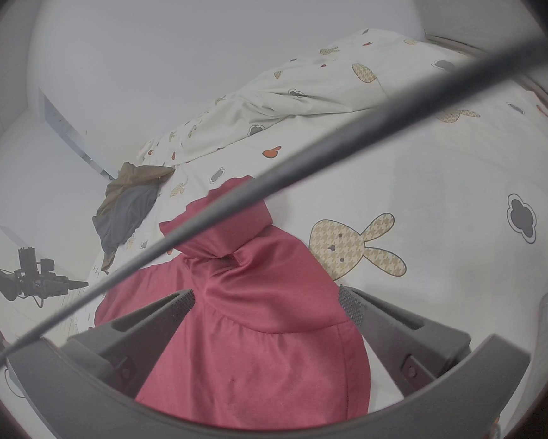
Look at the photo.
**Question:** Okay, the spot at pixel column 372, row 213 versus the spot at pixel column 278, row 221: which one's closer to the camera?
**Answer:** The spot at pixel column 372, row 213.

**Question:** How far is the spot at pixel column 298, row 133 from where the picture was taken?
**Answer:** 270 mm.

**Question:** What's the distance to the spot at pixel column 300, row 359 from the camera position?
**Answer:** 89 mm.

**Question:** what is distance of the spot at pixel column 350, row 211 to the camera
**Answer:** 152 mm.

